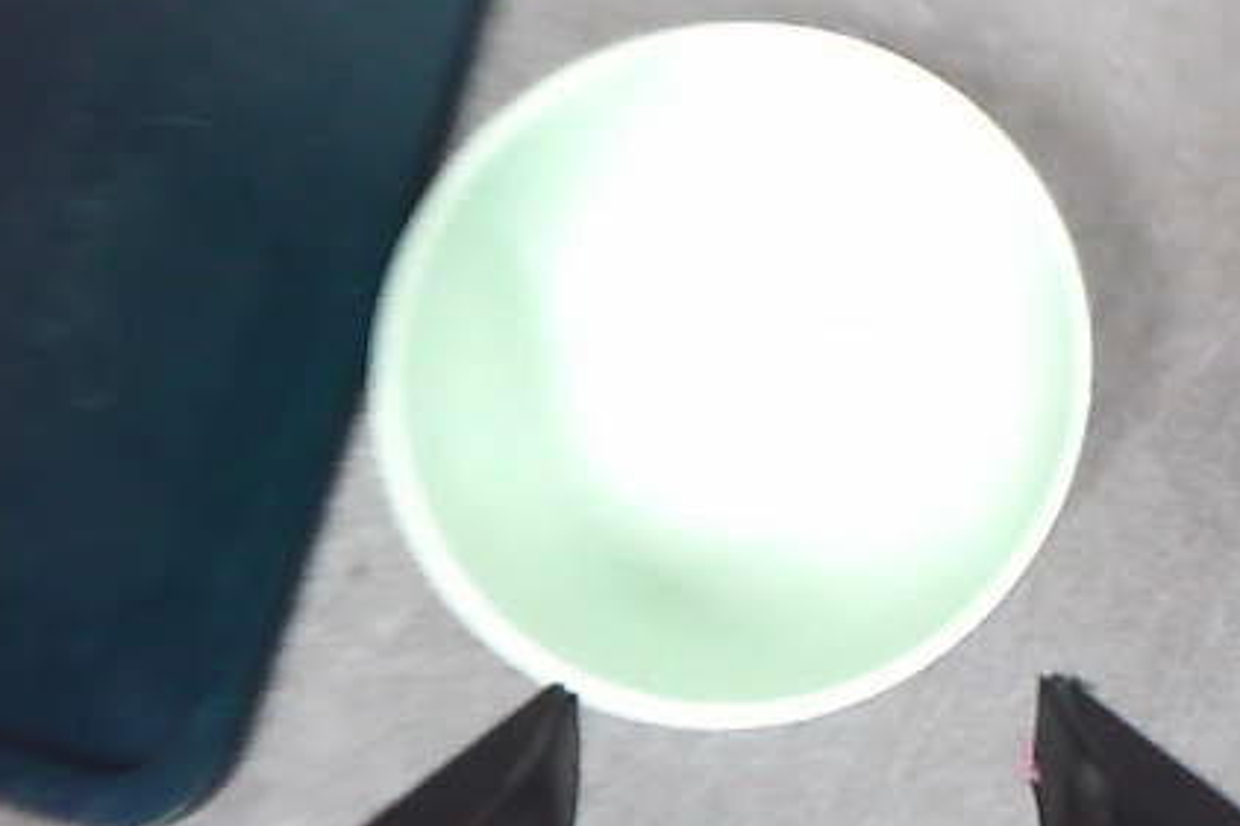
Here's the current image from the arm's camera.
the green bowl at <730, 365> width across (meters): 0.14
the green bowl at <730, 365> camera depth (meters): 0.31
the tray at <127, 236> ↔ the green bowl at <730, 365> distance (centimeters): 15
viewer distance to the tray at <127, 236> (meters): 0.32
